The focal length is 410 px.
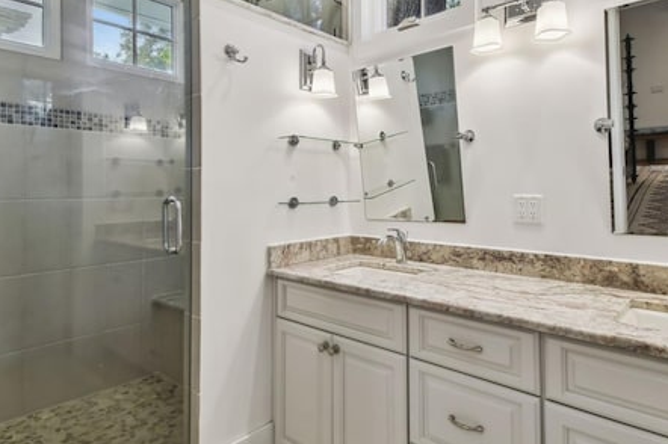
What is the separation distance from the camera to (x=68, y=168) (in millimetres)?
2263

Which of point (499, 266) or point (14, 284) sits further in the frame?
point (14, 284)

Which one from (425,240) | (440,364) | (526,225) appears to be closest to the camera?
(440,364)

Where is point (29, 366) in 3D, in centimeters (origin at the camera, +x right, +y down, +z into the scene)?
(-148, 69, 225)

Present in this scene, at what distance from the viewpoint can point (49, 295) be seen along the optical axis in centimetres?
227

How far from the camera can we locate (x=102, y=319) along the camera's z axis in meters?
2.40

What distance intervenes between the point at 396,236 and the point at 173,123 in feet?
4.10

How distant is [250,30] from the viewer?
6.24 feet

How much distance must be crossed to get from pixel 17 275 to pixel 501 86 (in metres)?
2.48

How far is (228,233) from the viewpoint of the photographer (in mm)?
1888

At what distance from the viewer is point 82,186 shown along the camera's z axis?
231 centimetres

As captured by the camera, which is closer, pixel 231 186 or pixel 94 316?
pixel 231 186

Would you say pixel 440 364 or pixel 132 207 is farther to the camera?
pixel 132 207

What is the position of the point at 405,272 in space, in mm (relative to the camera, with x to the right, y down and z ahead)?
(353, 235, 1975)

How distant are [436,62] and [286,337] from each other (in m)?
1.51

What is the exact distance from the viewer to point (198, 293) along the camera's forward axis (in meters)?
1.84

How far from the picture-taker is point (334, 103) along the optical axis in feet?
7.57

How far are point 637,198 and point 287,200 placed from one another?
4.97 ft

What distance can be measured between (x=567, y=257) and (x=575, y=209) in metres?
0.20

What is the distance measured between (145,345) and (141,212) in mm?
707

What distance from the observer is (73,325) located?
7.70 feet

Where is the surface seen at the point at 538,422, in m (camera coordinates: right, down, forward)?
(0.60, 0.57, 1.19)

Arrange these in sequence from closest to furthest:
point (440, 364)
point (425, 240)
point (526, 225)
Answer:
point (440, 364), point (526, 225), point (425, 240)
